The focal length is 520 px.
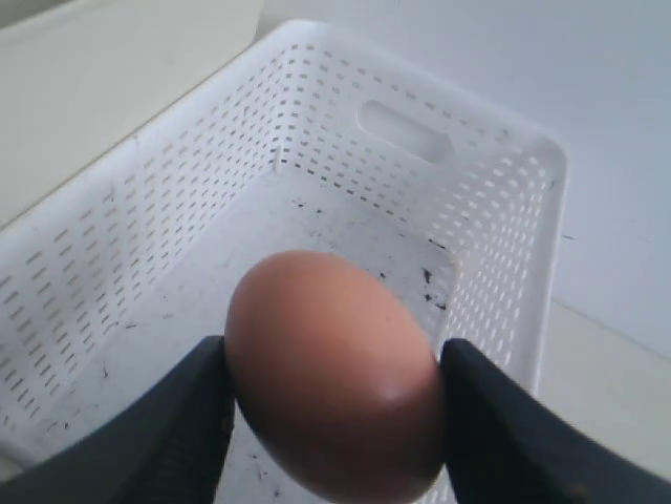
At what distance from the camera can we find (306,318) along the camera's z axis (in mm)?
100

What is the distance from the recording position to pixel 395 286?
269mm

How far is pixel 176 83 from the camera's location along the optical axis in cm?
18.1

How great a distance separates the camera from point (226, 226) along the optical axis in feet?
0.865

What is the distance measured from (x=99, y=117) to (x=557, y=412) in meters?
0.236

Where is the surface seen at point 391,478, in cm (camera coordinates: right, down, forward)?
(1.0, 4.4, 9.3)

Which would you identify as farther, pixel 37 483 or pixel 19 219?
pixel 19 219

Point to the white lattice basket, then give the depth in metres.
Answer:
(315,200), 0.292 metres

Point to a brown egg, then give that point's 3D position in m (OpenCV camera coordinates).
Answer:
(325,314), at (-0.002, 0.016, 0.100)

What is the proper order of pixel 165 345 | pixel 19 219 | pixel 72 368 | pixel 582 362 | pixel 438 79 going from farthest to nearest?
pixel 582 362
pixel 438 79
pixel 165 345
pixel 72 368
pixel 19 219

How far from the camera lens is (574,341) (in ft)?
0.930

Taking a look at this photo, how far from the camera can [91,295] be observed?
0.596ft

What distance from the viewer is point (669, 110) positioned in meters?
0.215

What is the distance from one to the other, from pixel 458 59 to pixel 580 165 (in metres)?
0.076

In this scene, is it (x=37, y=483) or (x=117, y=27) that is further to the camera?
(x=117, y=27)

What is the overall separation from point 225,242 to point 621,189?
19.0cm

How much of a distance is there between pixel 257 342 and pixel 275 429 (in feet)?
0.053

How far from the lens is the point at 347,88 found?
0.850ft

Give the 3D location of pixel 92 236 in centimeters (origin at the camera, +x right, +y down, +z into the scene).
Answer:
(-7.6, 0.2, 16.4)
